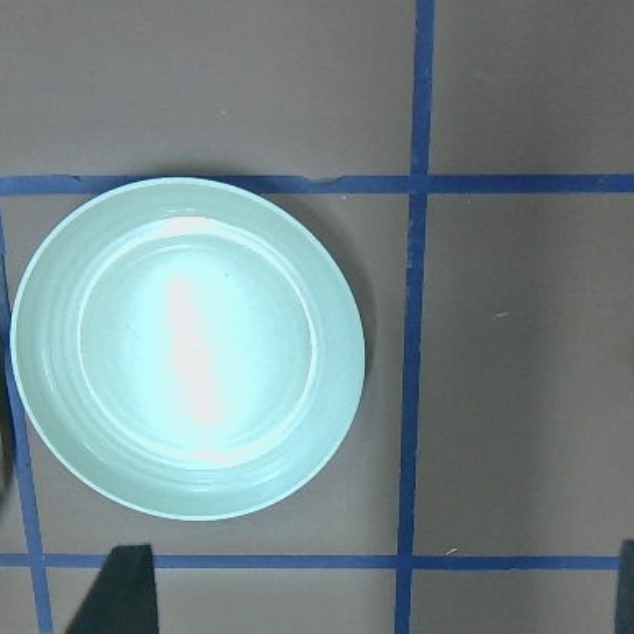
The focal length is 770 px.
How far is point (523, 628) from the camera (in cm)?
50.8
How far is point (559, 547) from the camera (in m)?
0.49
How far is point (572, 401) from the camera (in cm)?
45.8
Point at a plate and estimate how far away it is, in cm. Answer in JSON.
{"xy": [188, 337], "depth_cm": 44.1}
